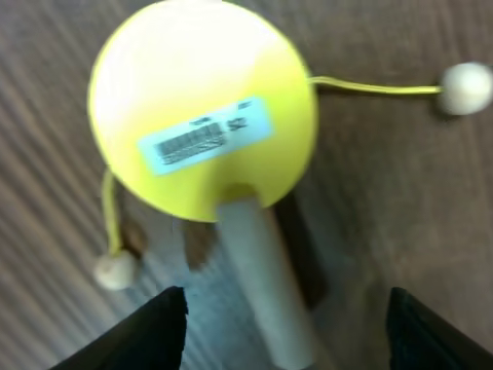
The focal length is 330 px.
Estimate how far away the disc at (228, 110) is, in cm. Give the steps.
Physical size: about 5.1 cm
Edge pixels: (89, 110), (315, 110)
Size in the image = 315 - 89 = 226 px
Distance = focal length * physical size / size in the image = 330 * 5.1 / 226 = 7.4 cm
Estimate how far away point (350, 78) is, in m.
0.08
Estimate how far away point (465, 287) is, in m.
0.11
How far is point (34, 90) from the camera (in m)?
0.08
